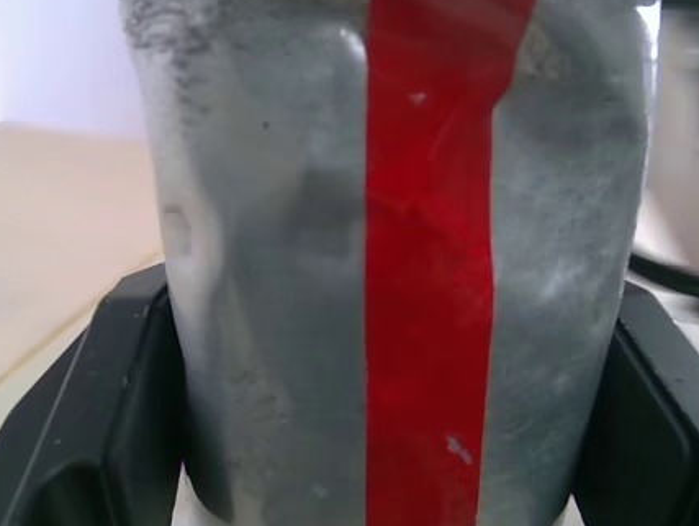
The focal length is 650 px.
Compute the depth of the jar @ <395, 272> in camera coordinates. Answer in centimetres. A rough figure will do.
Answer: I'd estimate 6 cm.
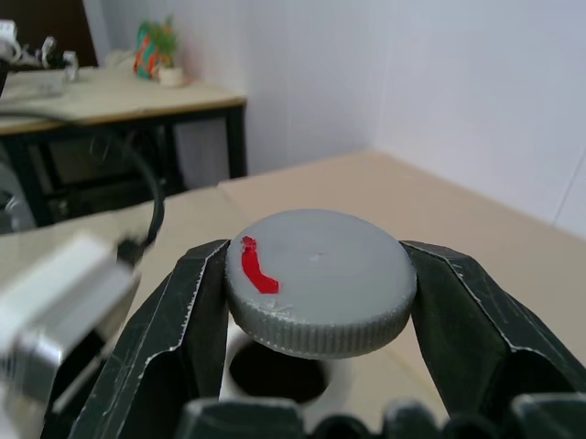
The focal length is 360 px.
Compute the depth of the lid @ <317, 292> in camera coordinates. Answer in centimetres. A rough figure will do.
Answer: I'd estimate 8 cm.
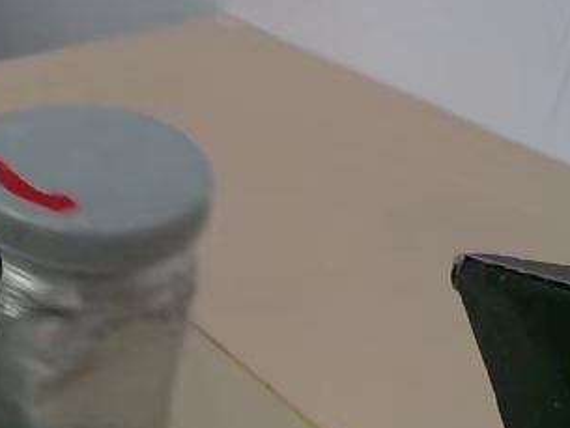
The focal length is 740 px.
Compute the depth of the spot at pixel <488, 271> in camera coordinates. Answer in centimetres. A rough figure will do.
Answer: I'd estimate 10 cm.
